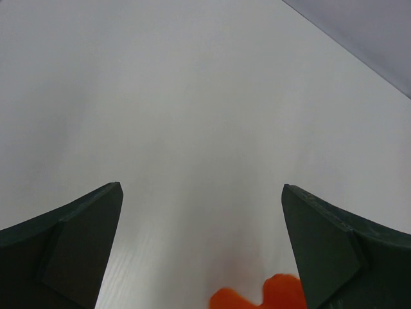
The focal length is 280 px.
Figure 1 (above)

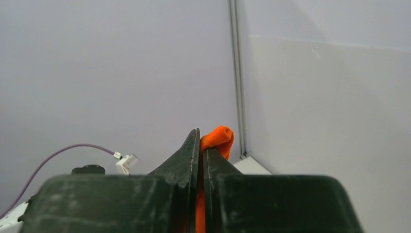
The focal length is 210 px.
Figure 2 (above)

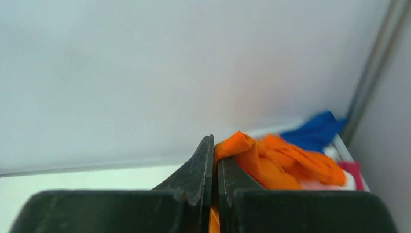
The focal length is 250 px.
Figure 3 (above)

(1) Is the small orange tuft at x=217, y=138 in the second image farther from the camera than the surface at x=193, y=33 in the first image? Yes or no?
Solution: no
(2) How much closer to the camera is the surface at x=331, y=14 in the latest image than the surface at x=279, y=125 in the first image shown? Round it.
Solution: 0.08 m
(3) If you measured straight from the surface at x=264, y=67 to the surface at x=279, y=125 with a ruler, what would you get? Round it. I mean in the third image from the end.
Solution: 0.11 m
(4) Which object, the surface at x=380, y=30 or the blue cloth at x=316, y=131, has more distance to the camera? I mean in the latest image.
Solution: the blue cloth at x=316, y=131
